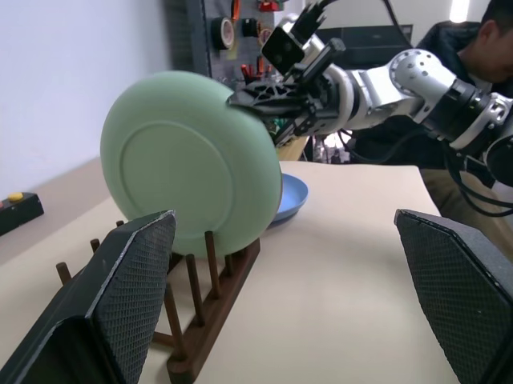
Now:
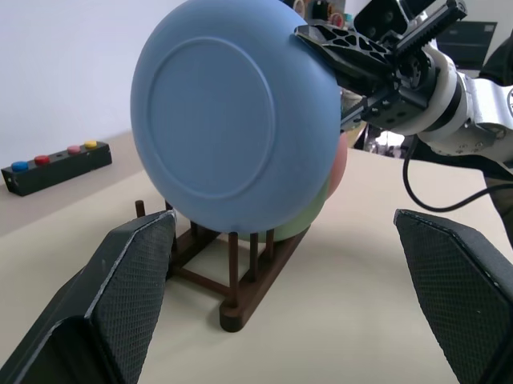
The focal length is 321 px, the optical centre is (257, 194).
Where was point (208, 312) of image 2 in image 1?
[156, 371]
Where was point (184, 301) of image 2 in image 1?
hidden
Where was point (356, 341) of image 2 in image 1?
[314, 371]
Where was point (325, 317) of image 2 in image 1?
[281, 350]
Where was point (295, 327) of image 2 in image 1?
[251, 368]
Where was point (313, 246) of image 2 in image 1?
[265, 271]
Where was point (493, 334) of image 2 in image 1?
on the gripper
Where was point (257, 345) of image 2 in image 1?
out of view
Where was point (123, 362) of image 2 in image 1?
on the gripper
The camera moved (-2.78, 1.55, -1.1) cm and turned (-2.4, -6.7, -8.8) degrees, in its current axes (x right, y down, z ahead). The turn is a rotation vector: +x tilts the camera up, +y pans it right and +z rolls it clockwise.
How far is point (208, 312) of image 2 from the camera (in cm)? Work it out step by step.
Match in image 1: (156, 371)
Lens distortion: small
With the camera's turn undone = (156, 371) rotated by (2.4, 6.7, 8.8) degrees = (174, 335)
Shift in x = 174 - 208 = -34 px
Pixels from centre = 174 - 257 = -83 px
Depth = (focal length * move right - pixels from centre * move ahead) / shift = (321 * (-2.78) - (-83) * (-1.1)) / (-34) = (-892.38 - 91.3) / (-34) = -983.68 / (-34) = 28.9 cm
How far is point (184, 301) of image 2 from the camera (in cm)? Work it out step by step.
Match in image 1: hidden, so can't triangulate
Estimated depth ≈ 29.4 cm
